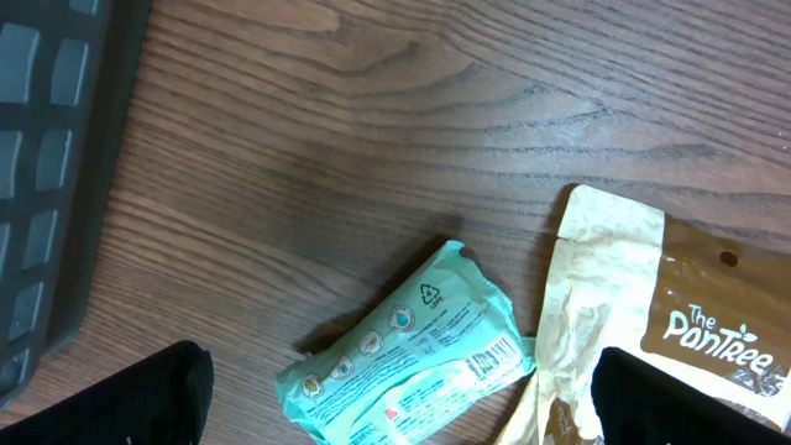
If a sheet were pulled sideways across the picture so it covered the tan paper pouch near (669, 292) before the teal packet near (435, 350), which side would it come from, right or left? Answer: right
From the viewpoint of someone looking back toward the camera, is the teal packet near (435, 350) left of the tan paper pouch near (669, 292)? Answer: no
